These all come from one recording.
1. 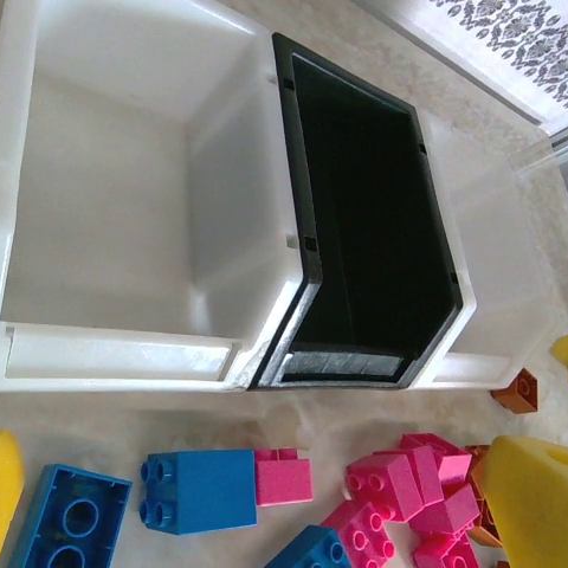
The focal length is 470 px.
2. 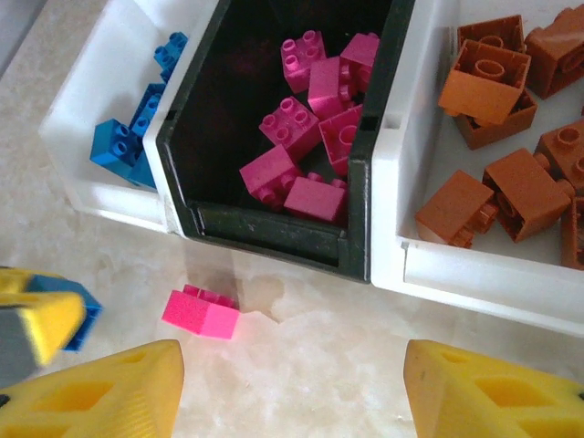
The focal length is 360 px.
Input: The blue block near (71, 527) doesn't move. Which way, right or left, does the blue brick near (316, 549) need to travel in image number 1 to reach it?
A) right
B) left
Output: B)
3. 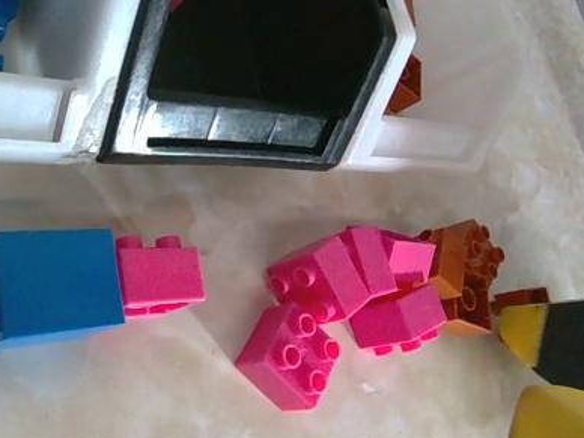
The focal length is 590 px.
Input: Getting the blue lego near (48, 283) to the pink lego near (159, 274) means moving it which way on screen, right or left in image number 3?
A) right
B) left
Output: A)
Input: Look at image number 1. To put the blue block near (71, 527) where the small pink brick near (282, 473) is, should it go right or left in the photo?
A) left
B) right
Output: B)
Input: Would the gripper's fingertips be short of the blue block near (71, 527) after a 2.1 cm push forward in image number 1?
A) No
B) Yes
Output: B)
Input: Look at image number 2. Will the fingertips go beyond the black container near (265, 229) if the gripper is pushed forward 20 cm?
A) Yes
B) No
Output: A)
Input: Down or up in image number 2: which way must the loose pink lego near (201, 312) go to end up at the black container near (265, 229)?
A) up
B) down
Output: A)
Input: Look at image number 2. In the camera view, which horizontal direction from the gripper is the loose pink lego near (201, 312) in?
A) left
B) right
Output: A)
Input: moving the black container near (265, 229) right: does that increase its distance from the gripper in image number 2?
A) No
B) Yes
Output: A)
